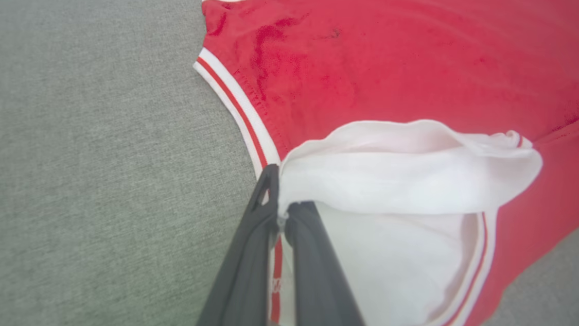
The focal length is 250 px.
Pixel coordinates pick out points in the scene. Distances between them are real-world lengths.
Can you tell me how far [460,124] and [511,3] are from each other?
0.192 meters

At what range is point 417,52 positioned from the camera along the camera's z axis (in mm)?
190

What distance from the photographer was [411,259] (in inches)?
4.82

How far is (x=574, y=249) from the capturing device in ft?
0.474

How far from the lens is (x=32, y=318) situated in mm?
108

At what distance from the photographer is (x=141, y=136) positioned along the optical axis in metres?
0.147

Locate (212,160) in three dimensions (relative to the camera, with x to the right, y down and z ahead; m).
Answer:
(-0.043, -0.002, 0.144)

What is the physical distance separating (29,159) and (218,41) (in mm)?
131

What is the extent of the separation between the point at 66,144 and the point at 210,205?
0.093 metres

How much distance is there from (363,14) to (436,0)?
84mm

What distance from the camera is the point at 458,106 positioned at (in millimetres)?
172

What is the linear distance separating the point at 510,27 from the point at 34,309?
0.389 meters

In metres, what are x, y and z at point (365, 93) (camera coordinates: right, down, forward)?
(0.052, -0.047, 0.170)

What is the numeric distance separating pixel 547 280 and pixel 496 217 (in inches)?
1.89

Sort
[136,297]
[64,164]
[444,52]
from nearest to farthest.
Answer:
[136,297] → [64,164] → [444,52]

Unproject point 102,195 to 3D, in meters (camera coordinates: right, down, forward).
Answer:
(-0.097, 0.017, 0.131)

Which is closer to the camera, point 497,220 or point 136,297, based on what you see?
point 136,297

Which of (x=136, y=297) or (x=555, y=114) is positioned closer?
(x=136, y=297)

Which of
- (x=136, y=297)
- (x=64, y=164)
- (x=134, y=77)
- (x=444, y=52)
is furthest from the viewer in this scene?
(x=444, y=52)

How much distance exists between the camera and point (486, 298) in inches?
4.99

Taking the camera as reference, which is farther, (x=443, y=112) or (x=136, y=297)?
(x=443, y=112)

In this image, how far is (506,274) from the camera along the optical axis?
0.134 metres

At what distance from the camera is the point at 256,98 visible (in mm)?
160
